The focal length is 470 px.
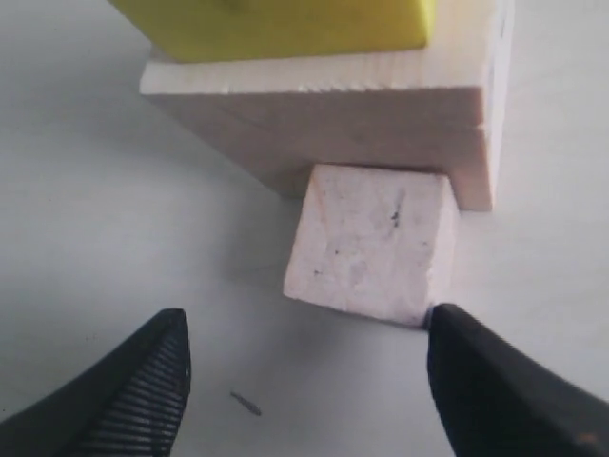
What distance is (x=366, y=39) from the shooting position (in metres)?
0.089

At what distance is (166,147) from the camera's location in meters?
0.219

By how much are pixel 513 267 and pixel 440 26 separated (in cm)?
8.7

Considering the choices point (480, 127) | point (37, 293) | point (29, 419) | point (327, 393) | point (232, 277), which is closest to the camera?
point (29, 419)

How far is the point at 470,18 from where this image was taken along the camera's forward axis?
8.7 centimetres

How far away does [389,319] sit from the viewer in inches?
4.60

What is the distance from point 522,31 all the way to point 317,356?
13.5 cm

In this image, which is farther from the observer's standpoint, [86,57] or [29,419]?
[86,57]

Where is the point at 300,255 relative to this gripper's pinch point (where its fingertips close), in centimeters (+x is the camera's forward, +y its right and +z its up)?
(1.0, -0.2, 2.1)

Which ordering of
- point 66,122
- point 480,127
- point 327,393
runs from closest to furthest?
1. point 480,127
2. point 327,393
3. point 66,122

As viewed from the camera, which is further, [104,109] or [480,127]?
[104,109]

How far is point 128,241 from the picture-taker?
21.2 centimetres

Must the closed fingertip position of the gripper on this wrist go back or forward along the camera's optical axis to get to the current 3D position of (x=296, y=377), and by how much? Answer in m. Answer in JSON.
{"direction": "forward", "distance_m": 0.044}

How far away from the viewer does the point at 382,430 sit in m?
0.148

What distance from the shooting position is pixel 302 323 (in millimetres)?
168

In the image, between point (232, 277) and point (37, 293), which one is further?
point (37, 293)

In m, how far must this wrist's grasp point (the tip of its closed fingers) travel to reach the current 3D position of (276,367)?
0.054

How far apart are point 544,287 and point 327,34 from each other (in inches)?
4.01

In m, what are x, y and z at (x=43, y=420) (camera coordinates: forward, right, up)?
(0.070, -0.039, -0.031)

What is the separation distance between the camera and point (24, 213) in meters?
0.244

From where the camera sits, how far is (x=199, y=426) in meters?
0.098

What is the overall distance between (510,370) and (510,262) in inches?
2.89

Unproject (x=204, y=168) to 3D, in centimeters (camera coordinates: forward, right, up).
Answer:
(20.7, -4.3, 1.8)

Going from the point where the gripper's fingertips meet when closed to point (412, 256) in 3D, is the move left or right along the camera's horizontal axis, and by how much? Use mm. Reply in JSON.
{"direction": "right", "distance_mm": 26}

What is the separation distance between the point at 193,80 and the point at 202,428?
3.03 inches

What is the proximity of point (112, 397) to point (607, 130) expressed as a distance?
15.4cm

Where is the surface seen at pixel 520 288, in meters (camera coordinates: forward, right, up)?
(0.144, 0.066, -0.024)
